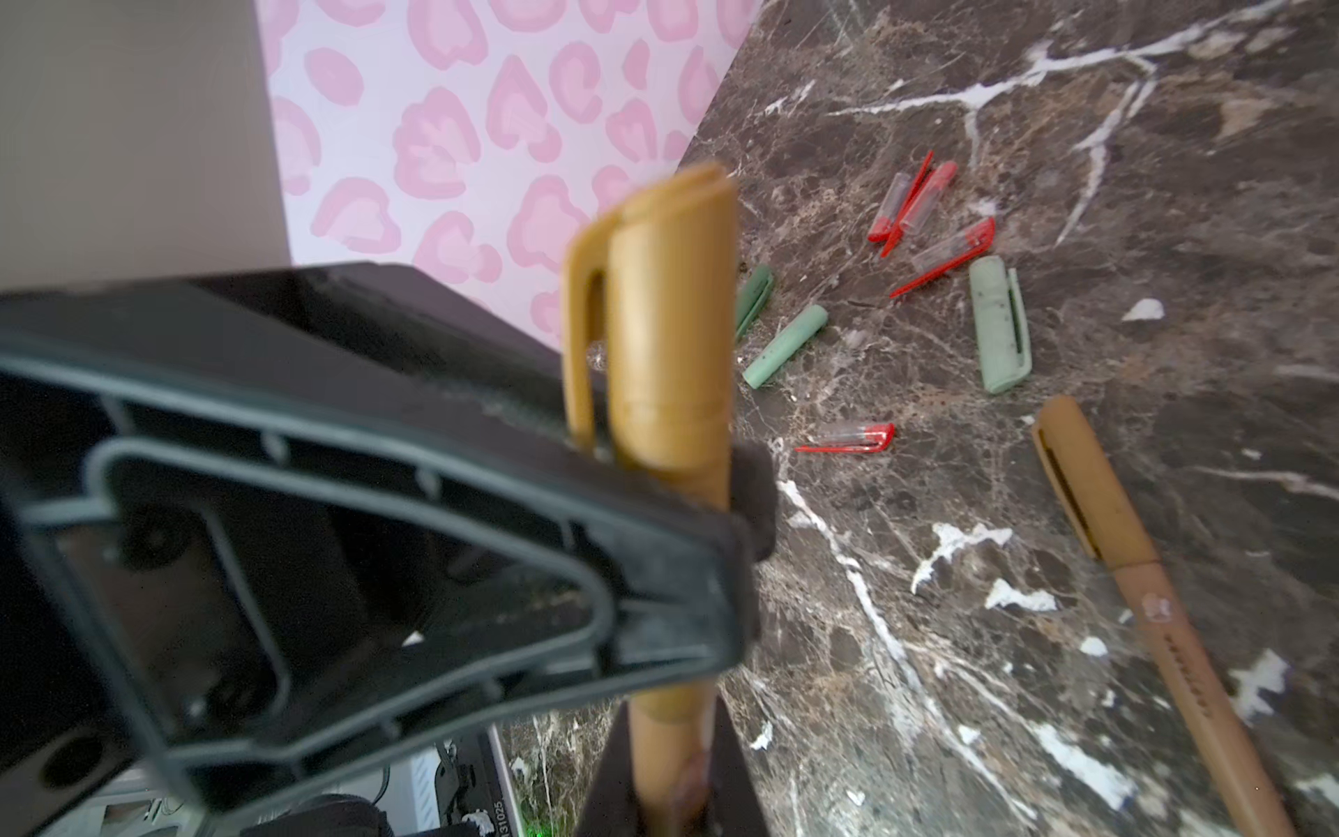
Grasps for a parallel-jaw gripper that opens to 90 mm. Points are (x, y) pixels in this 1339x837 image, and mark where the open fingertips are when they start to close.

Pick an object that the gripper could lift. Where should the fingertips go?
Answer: [[875, 196], [958, 209]]

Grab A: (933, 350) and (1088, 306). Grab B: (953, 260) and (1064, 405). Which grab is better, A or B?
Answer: A

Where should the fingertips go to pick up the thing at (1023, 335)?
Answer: [[951, 340], [1062, 312]]

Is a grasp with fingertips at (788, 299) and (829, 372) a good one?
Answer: Yes

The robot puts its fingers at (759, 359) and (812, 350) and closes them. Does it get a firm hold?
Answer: No

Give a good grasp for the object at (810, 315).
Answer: [[754, 349], [791, 390]]

